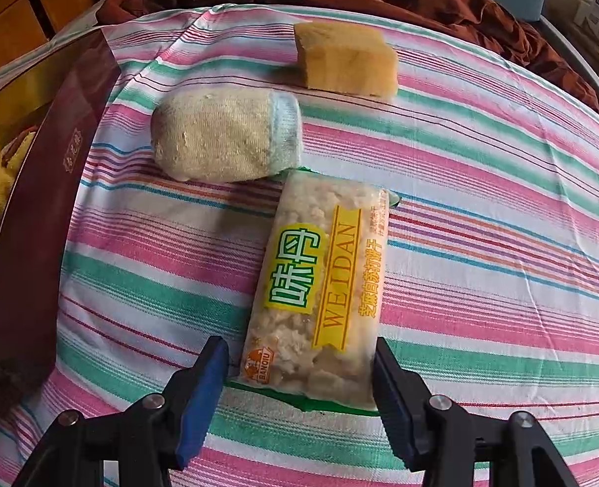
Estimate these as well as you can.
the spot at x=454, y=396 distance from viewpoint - 11.1 cm.
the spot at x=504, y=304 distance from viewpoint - 13.1 cm.
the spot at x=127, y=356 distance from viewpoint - 11.4 cm.
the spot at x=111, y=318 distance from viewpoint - 12.1 cm.
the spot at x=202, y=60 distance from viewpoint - 22.0 cm.
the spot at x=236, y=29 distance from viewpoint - 24.5 cm.
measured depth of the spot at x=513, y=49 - 34.6 cm.
